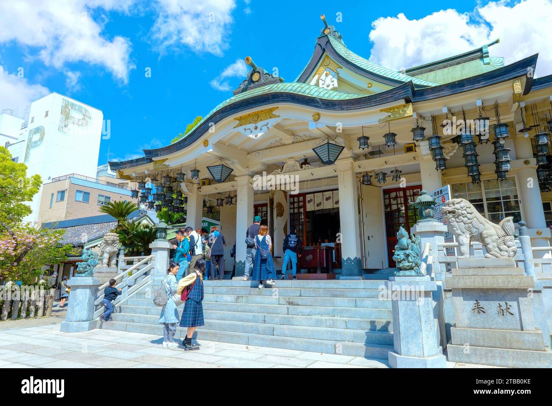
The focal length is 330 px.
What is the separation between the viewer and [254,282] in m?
8.49

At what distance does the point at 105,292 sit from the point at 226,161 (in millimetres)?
5666

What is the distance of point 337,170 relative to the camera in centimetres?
1102

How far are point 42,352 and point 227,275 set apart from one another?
9188 mm

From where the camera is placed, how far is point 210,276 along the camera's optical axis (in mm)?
11102

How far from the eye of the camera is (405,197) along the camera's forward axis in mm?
12391

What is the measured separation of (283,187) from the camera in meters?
13.0

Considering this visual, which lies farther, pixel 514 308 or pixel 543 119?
pixel 543 119

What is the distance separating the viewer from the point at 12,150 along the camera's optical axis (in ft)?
140

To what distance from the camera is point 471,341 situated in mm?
4742

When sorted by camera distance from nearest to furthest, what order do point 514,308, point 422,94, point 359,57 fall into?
point 514,308 < point 422,94 < point 359,57

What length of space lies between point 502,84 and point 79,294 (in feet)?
35.9

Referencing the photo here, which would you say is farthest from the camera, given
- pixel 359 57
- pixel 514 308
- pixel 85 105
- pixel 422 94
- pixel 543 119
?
pixel 85 105

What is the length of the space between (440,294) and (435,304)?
0.30 m

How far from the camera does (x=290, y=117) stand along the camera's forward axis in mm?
9602

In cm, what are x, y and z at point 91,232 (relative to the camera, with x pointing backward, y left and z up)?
(-2198, 1211, -194)

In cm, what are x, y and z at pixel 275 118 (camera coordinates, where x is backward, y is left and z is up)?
(-980, 1, 248)

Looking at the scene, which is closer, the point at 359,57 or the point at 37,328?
the point at 37,328

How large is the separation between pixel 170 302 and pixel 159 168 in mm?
7230

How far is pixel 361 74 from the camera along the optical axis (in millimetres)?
12078

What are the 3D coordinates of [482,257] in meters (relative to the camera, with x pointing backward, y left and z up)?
(-6.23, -3.84, -1.02)

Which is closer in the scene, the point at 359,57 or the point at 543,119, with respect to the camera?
the point at 543,119

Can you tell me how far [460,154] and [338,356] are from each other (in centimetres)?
859
